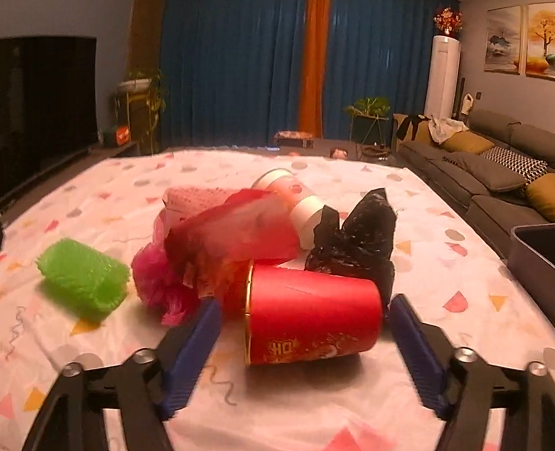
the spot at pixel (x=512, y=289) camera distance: 0.23 metres
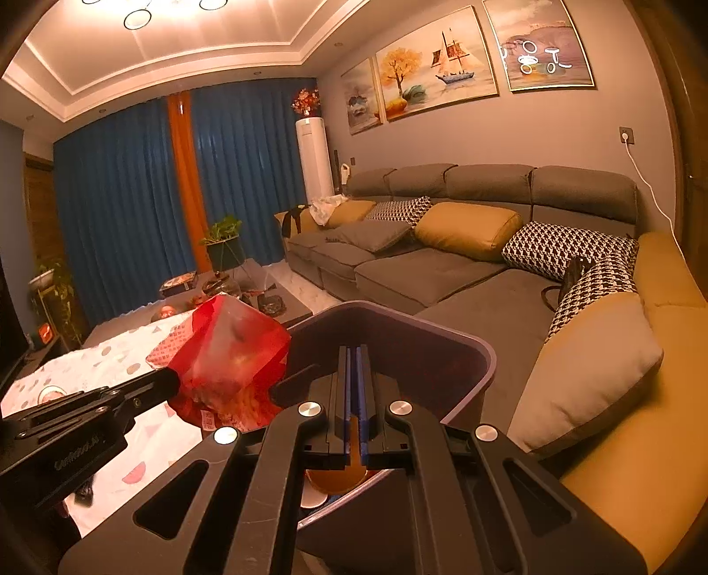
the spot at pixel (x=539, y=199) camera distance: 1.19 metres
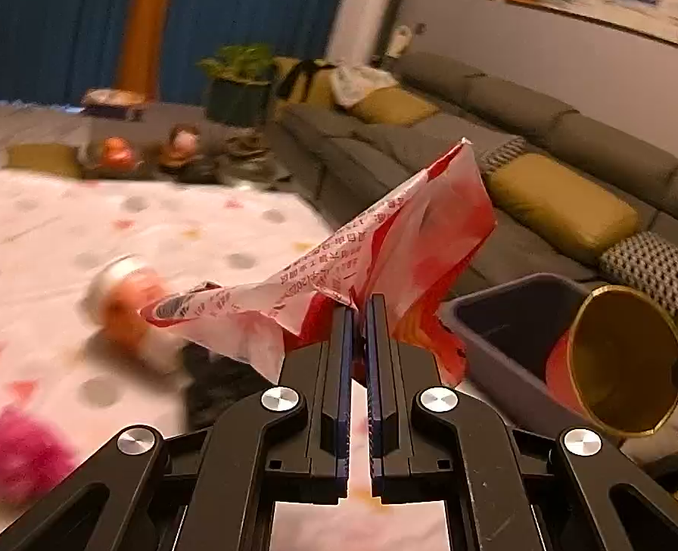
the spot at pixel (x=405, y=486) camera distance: 0.07 metres
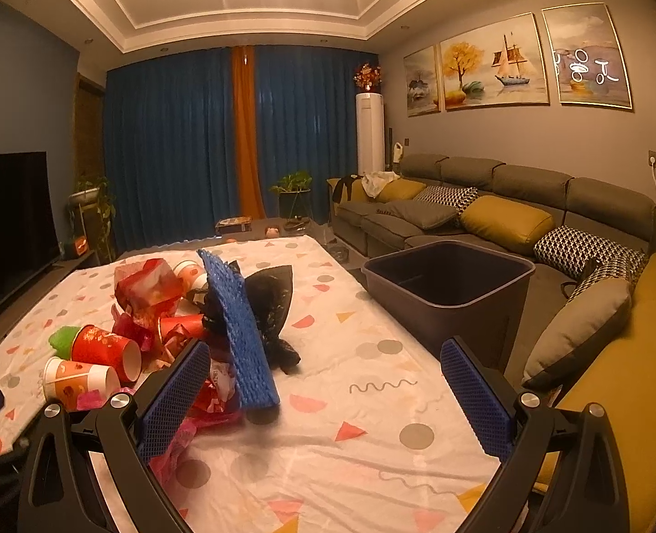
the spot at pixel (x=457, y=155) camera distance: 2.36 metres
